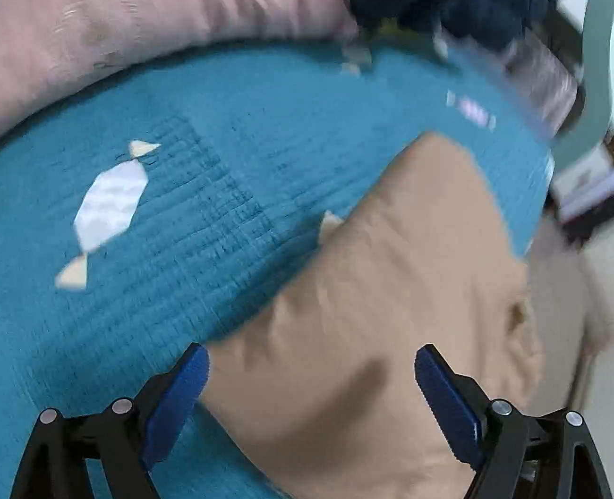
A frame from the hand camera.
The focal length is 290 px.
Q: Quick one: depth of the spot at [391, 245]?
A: 0.162 meters.
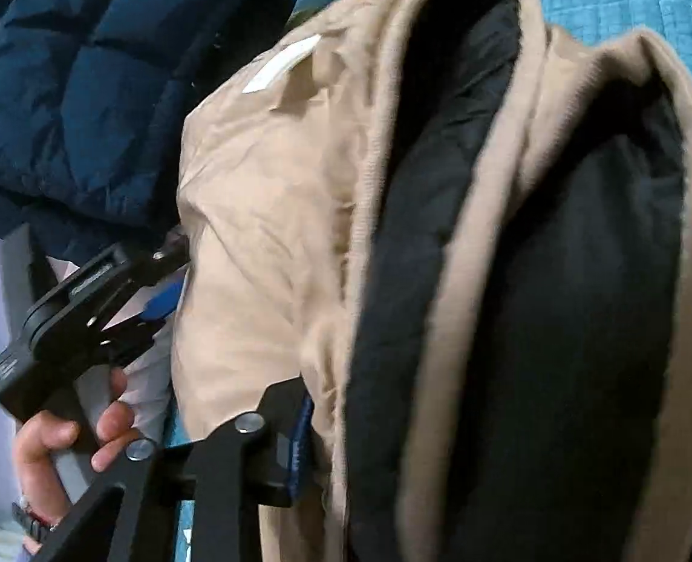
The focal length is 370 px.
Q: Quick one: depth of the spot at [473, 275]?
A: 0.071 meters.
